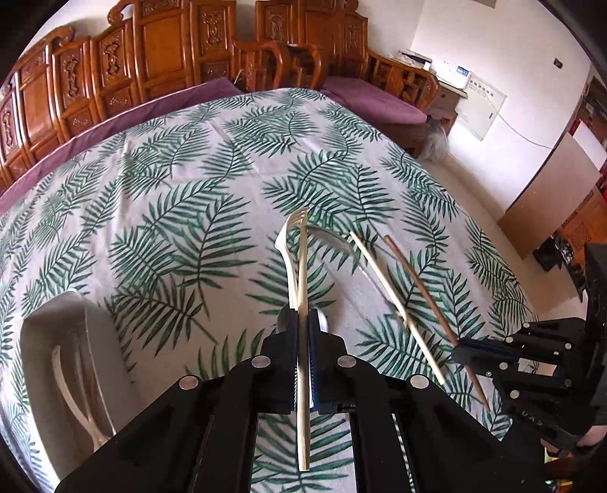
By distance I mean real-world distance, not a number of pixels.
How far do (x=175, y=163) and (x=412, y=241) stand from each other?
1.165 feet

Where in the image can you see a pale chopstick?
(302,273)

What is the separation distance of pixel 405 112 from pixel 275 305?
1033mm

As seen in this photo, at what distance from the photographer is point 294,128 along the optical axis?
0.381 meters

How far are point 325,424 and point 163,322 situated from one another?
6.61 inches

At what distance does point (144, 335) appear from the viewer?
170 mm

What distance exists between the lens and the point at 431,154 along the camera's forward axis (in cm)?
135.4

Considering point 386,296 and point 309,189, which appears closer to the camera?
point 386,296

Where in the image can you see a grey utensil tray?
(61, 341)

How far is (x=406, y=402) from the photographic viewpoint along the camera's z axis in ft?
0.209

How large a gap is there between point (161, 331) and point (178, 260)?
2.96 inches

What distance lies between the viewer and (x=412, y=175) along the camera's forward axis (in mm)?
358

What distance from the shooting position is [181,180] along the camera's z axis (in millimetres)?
275

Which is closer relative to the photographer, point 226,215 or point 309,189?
point 226,215

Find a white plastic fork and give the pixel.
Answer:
[289,258]

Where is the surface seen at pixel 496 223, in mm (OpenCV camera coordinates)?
(1347, -240, 1203)

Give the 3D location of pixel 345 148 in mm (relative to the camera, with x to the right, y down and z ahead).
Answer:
(72, -190, 366)

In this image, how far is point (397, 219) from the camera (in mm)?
289

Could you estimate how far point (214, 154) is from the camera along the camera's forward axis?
314 millimetres

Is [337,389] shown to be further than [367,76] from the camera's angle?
No
